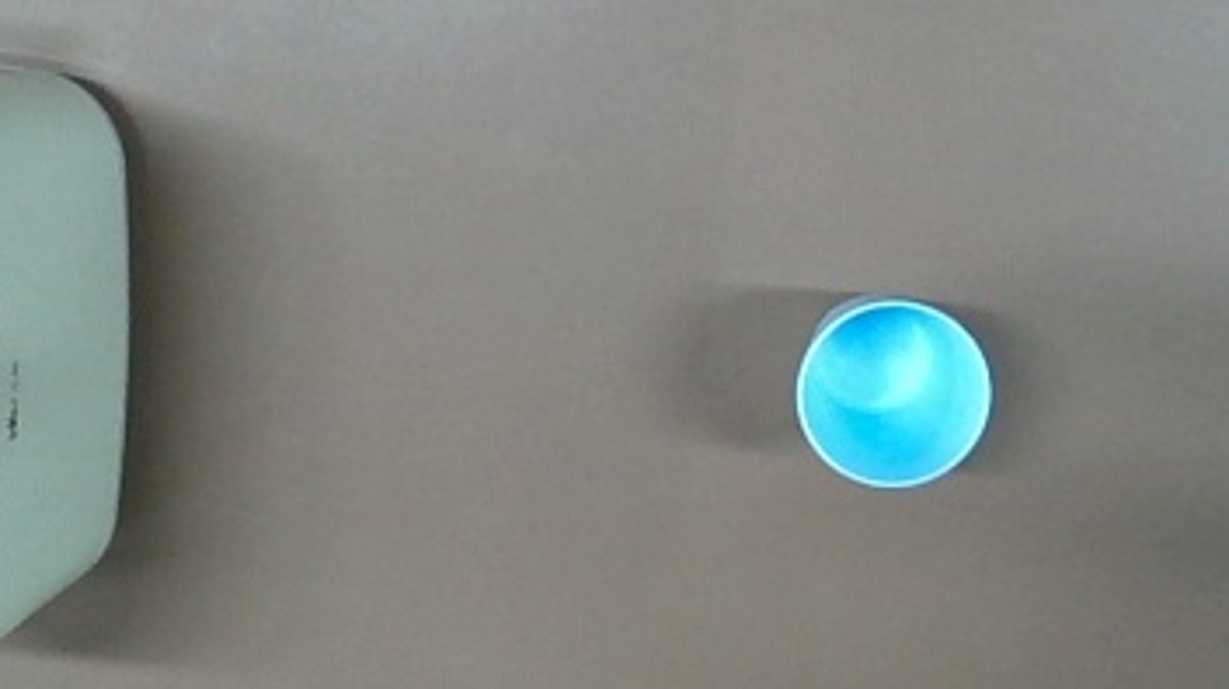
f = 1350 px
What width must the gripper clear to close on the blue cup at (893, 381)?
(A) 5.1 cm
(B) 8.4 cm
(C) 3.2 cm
B
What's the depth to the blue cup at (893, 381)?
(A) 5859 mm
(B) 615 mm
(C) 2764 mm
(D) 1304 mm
B
